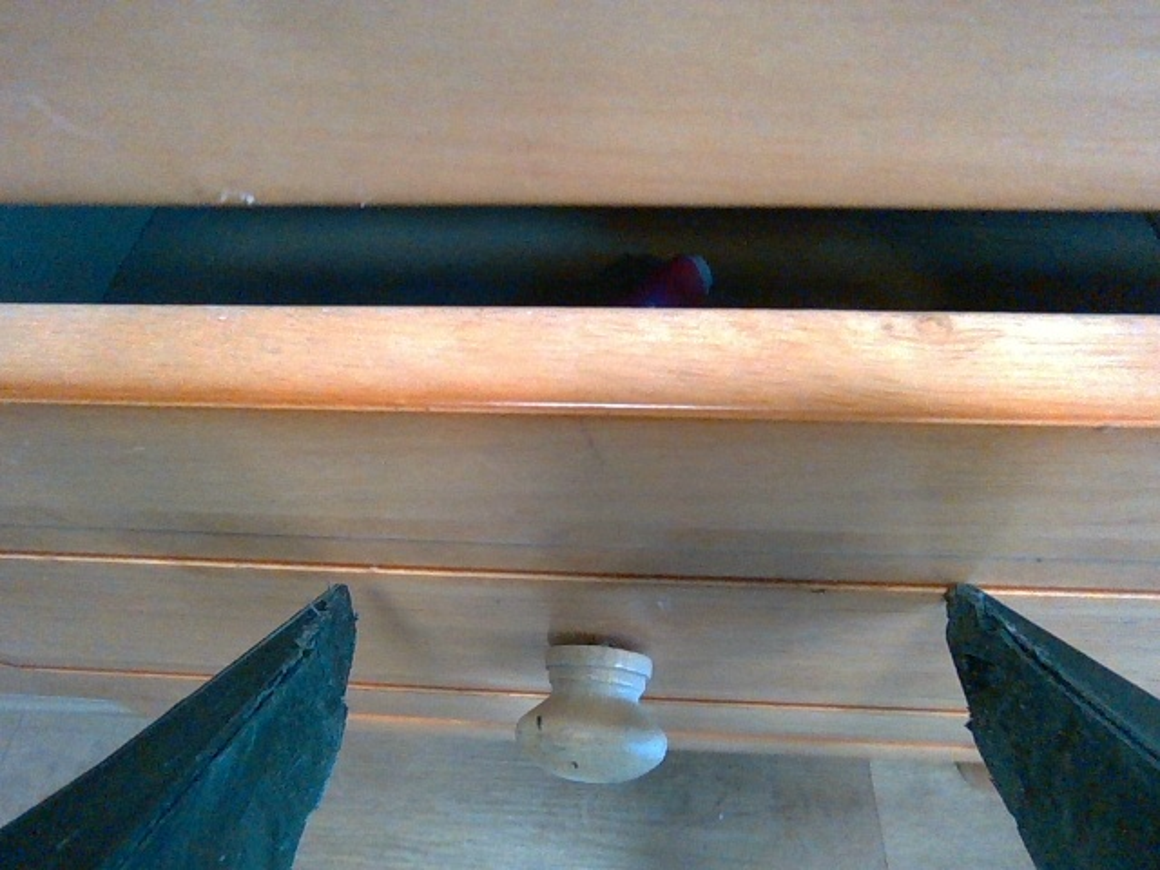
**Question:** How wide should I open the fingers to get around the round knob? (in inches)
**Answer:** 0.8 inches.

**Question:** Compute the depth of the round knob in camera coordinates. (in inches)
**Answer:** 4.5 inches.

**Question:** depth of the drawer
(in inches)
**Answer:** 2.7 inches.

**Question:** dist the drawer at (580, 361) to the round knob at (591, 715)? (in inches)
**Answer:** 2.7 inches.

